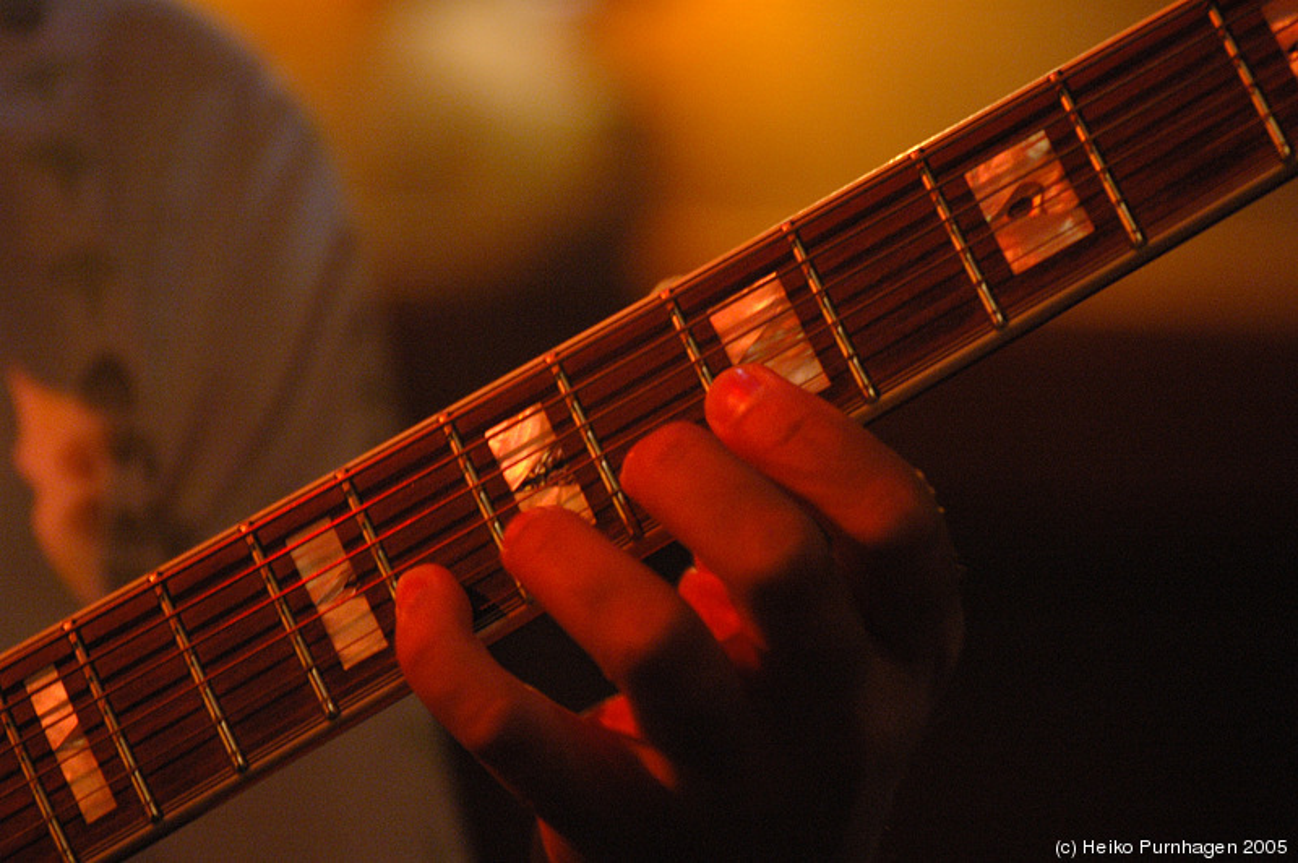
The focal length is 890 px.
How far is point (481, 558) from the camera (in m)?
0.201
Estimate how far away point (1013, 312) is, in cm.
18.9
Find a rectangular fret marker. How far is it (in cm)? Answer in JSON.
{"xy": [70, 745], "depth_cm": 21.3}
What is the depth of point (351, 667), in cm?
20.3
